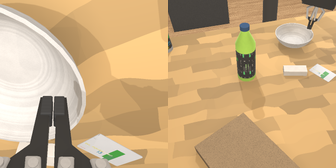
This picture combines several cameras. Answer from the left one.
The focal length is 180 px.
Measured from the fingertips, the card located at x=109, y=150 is 0.203 meters away.
